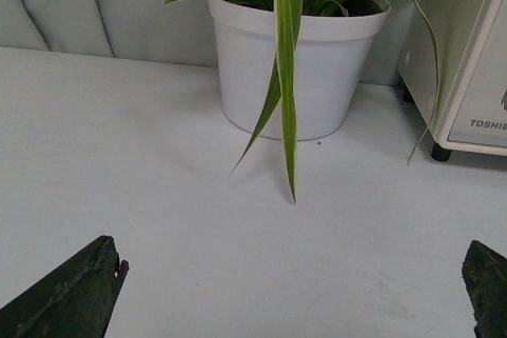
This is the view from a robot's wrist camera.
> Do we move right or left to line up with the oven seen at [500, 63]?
The answer is right.
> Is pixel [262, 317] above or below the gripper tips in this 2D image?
Pixel [262, 317] appears below the gripper tips in the 2D image.
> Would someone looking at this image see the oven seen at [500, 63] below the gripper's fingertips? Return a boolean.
False.
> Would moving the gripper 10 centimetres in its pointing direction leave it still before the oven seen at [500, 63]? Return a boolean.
true
